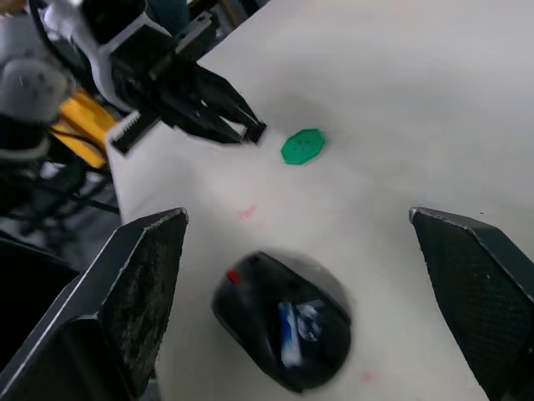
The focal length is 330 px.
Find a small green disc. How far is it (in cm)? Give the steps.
Location: (304, 145)
Edge pixels: (283, 157), (323, 134)
Size in the image = sqrt((323 - 283)^2 + (157 - 134)^2) = 46 px
Real size ≈ 4.4 cm
Depth = focal length * real size / size in the image = 330 * 4.4 / 46 = 31.6 cm
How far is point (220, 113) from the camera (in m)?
0.20
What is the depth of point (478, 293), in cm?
7.0
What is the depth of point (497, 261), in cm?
6.5
